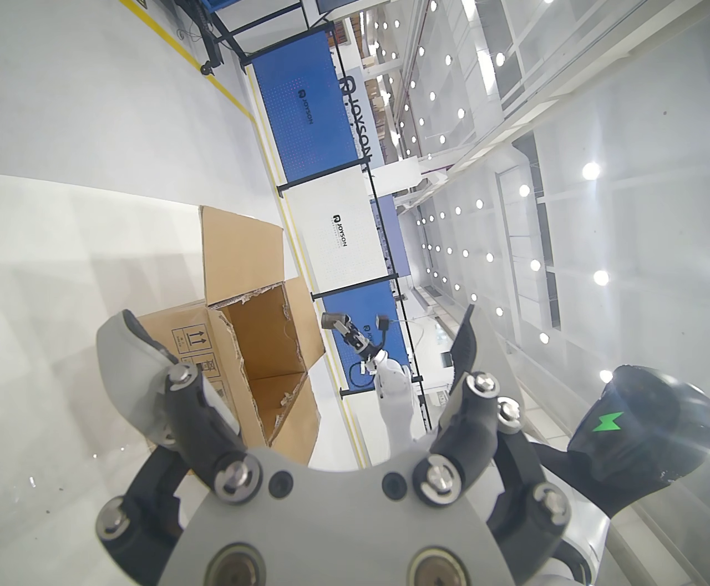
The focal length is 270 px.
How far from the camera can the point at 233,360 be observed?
32.2 centimetres

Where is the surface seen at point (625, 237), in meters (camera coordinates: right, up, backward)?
(3.860, 0.814, -3.315)

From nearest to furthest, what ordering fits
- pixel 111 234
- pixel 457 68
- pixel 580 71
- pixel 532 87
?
pixel 111 234 < pixel 580 71 < pixel 532 87 < pixel 457 68

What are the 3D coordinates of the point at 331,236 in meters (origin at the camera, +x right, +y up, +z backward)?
(-0.092, 0.728, -3.188)

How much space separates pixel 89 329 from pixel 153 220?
235 mm

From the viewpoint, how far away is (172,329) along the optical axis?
0.323 metres

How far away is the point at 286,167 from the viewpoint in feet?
10.053

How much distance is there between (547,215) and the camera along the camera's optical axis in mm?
4453

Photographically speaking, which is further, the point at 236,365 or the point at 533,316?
the point at 533,316

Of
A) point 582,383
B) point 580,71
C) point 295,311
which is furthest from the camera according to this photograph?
point 582,383

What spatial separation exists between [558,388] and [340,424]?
13.999 ft

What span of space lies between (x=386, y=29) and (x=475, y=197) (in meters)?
4.680

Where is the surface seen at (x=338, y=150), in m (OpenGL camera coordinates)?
(-0.018, 1.649, -2.939)

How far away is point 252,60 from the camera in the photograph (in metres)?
2.843

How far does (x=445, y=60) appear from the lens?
5221 mm

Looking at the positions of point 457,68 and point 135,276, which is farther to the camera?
point 457,68

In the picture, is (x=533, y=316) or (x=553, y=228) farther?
(x=533, y=316)

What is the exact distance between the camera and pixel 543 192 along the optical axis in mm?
4440

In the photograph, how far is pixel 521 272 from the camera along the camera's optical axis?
534.1cm

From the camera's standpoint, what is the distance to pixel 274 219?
2.873 metres

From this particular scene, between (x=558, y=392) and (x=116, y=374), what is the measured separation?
6.487 metres

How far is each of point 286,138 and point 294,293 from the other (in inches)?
117.58

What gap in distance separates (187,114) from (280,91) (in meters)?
1.635
